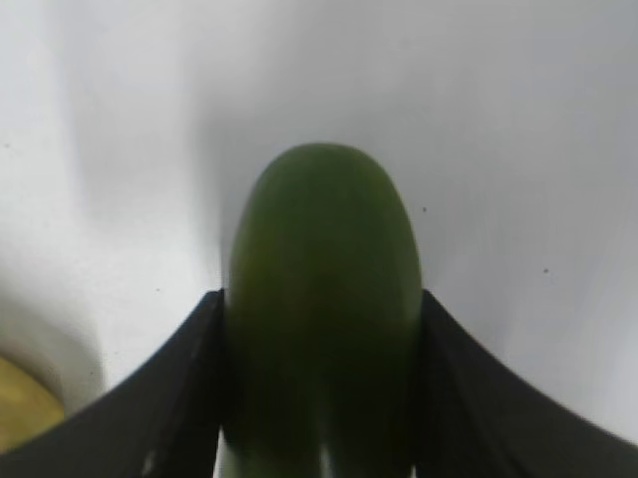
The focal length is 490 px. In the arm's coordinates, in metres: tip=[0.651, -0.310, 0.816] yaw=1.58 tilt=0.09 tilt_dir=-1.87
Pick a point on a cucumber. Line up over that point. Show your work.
Cucumber: pixel (319, 298)
Spot straight below the gripper: (316, 323)
Offset right in the picture ≈ 0.002 m
Offset up in the picture ≈ 0.025 m
Picture right, in the arm's axes = (cos(yaw), sin(yaw)) = (cos(1.58), sin(1.58)) = (-0.009, 1.000)
Picture up, in the arm's axes = (-sin(yaw), cos(yaw)) = (-1.000, -0.009)
Move = offset right · picture right + offset up · picture up = 0.002 · (-0.009, 1.000) + 0.025 · (-1.000, -0.009) = (-0.025, 0.002) m
New position = tip + move = (0.651, -0.310) + (-0.025, 0.002) = (0.626, -0.308) m
Distance to move = √((-0.025)² + 0.002²) = 0.025 m
Already lined up (within 0.02 m)? 0.025 ≥ 0.02, so no
